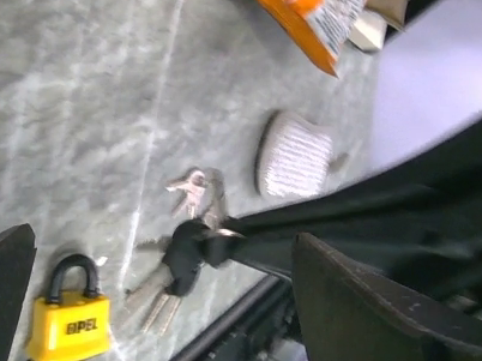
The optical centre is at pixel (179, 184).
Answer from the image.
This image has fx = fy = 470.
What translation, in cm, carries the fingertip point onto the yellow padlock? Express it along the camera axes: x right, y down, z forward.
(-5.8, 6.2, 12.5)
